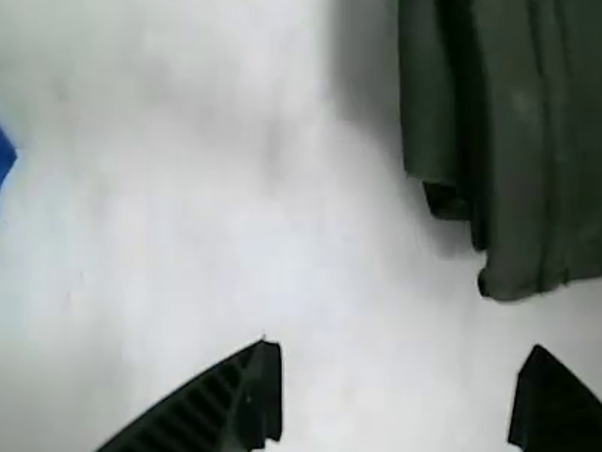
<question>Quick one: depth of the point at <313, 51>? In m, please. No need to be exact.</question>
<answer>0.17 meters</answer>
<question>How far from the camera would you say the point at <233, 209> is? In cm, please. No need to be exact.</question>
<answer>18 centimeters</answer>
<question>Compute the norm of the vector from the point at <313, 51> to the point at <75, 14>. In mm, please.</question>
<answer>57 millimeters</answer>
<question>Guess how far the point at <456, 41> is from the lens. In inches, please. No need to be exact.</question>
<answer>6 inches</answer>
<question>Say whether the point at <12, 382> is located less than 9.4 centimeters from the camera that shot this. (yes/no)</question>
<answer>no</answer>
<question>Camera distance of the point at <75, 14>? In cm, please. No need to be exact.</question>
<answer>17 centimeters</answer>
